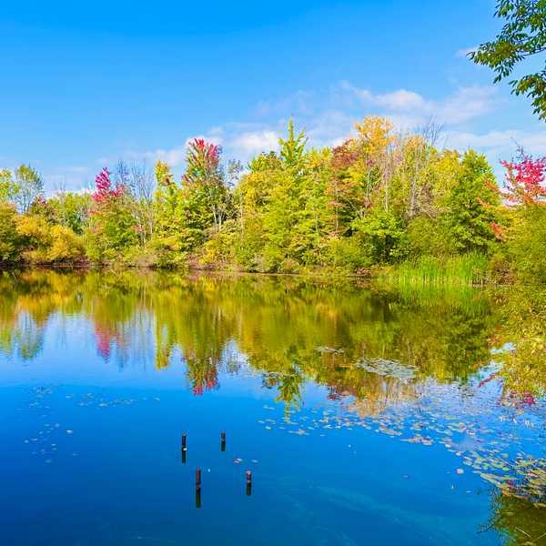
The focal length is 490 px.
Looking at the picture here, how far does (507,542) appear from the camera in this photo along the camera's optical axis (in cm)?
667

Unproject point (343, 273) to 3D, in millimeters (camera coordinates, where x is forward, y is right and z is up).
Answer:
(48375, 7013, -45)

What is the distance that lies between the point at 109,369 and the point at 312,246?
38.8 metres

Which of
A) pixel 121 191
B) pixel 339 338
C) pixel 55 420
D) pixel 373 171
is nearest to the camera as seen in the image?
pixel 55 420

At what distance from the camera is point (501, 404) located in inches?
465

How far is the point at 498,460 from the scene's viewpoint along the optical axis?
8859mm

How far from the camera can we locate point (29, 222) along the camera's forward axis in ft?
202

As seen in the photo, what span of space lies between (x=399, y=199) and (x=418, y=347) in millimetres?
31953

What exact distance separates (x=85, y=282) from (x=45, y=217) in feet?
111

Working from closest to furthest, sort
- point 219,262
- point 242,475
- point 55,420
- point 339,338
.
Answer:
point 242,475
point 55,420
point 339,338
point 219,262

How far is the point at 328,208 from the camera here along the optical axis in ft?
161

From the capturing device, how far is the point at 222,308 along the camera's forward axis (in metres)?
27.6

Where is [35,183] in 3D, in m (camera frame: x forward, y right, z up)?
(74.38, -36.24, 13.70)

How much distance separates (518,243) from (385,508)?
14234mm

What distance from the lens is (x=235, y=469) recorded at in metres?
8.68

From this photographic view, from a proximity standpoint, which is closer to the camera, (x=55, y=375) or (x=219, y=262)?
(x=55, y=375)

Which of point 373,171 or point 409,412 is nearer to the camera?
point 409,412

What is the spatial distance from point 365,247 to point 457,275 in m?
10.1

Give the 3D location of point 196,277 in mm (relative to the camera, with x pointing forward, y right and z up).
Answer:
(51438, -8130, -433)

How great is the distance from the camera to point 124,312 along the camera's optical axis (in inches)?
1029

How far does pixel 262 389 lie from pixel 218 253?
156 ft

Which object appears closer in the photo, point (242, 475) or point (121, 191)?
point (242, 475)

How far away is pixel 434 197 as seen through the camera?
4803cm
